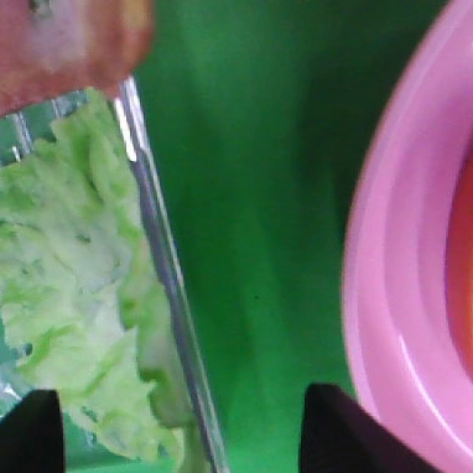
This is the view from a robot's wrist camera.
Input: How far is the lettuce from the end effector fingertips?
A: 4 cm
B: 7 cm
Output: B
